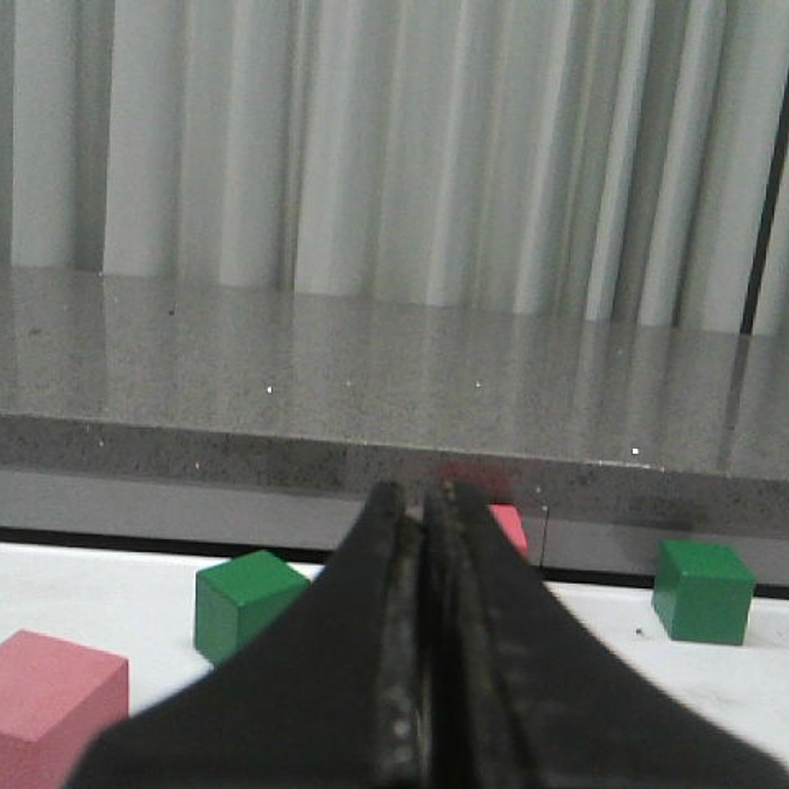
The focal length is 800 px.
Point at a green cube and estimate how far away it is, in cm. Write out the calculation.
Location: (704, 584)
Edges: (696, 640), (710, 544)
Apparent size = √((710 - 696)² + (640 - 544)²) = 97 px
Real size ≈ 6.5 cm
Distance from the camera = focal length · real size / apparent size = 800 · 6.5 / 97 = 53.6 cm
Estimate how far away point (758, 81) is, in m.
1.126
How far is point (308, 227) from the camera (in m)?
1.172
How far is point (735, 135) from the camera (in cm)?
115.0
